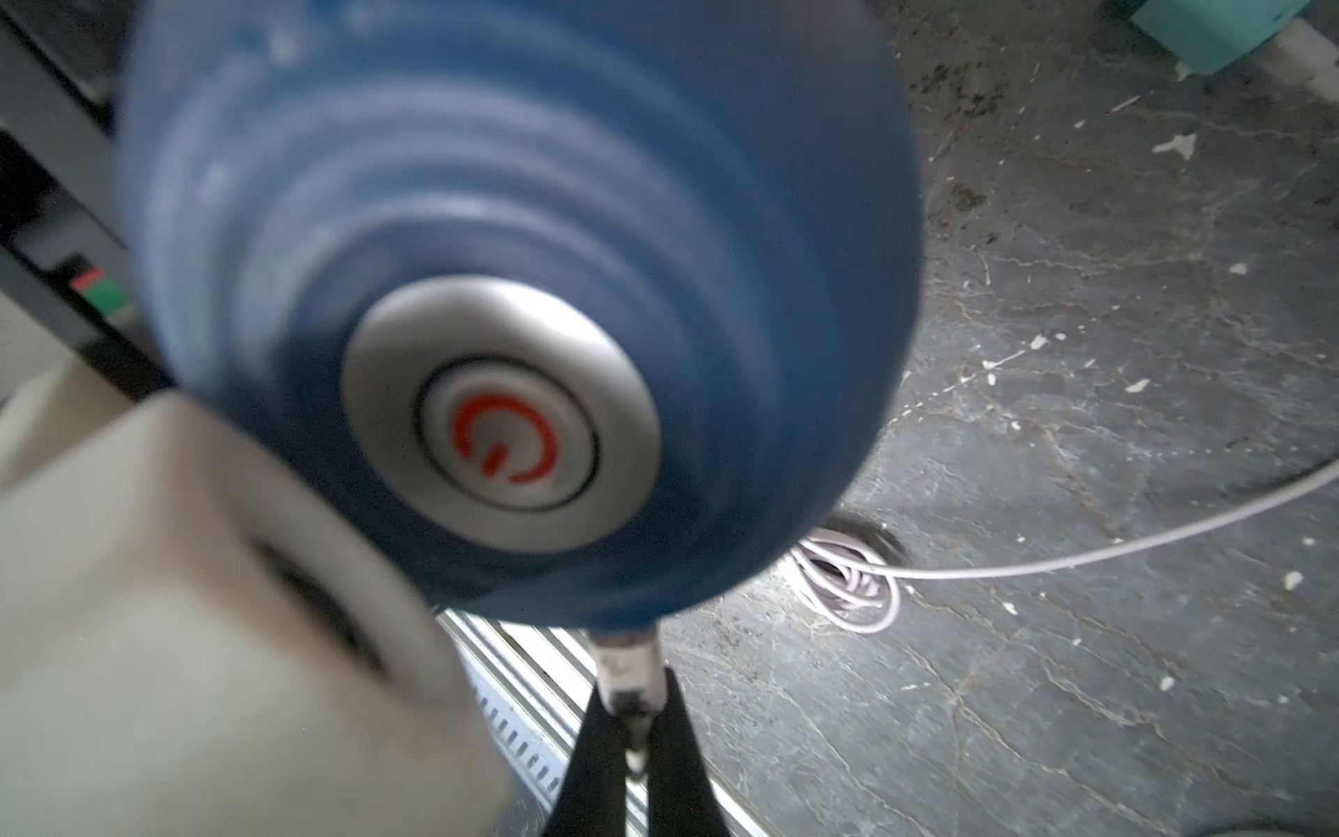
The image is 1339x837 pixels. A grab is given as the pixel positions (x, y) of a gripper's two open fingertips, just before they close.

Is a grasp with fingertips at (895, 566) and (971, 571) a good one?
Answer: No

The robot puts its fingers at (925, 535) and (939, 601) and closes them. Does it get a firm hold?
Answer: Yes

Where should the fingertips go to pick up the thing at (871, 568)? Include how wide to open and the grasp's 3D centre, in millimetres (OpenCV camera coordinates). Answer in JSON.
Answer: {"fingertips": [[985, 531], [990, 597]], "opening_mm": 30, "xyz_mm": [155, 61, 211]}

